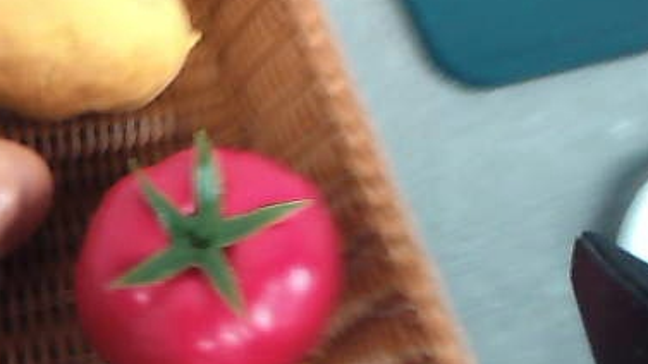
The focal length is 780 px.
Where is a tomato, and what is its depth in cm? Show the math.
Location: (208, 266)
Endpoints: (89, 340), (325, 206)
Size in pixels = √((325 − 89)² + (340 − 206)²) = 271 px
Actual size ≈ 8.0 cm
Depth = focal length × actual size / size in pixels = 780 × 8.0 / 271 = 23.0 cm
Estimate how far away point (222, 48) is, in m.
0.33
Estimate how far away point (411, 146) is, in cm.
34.2
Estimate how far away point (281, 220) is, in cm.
23.1
